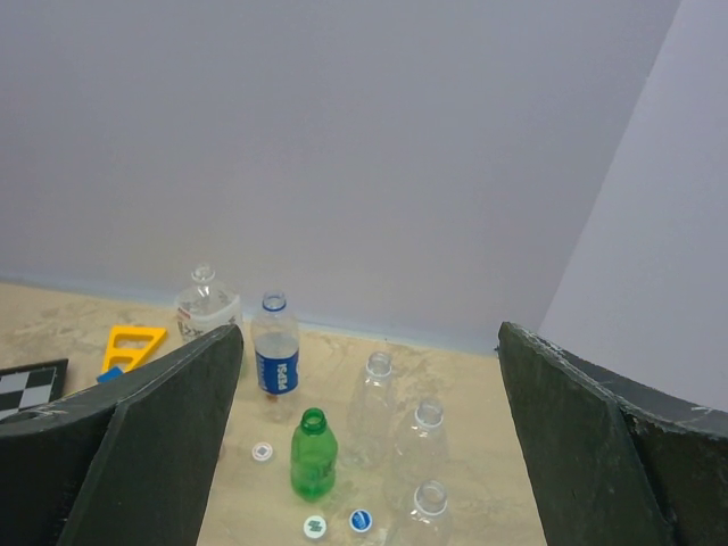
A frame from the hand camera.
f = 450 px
the green bottle width across (centimetres): 5.5
distance from camera to the white cap near (314, 526) (centimetres): 56.9
